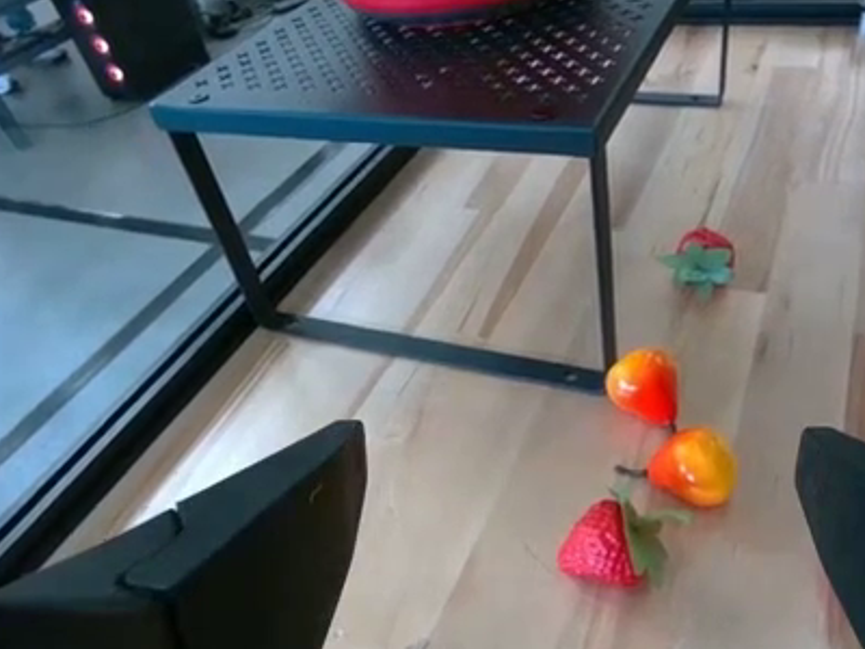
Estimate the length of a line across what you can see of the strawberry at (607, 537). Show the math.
True span: about 3.4 cm
Edges: (574, 526), (664, 558)
Apparent span = sqrt((664 - 574)^2 + (558 - 526)^2) = 96 px
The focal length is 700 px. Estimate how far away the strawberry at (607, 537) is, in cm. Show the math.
Depth = focal length * true span / apparent span = 700 * 3.4 / 96 = 24.8 cm
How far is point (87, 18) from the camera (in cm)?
274.7
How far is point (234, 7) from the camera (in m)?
3.487
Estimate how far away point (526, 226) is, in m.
0.456
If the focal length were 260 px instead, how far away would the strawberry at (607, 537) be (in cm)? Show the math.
Depth = focal length * true span / apparent span = 260 * 3.4 / 96 = 9.2 cm
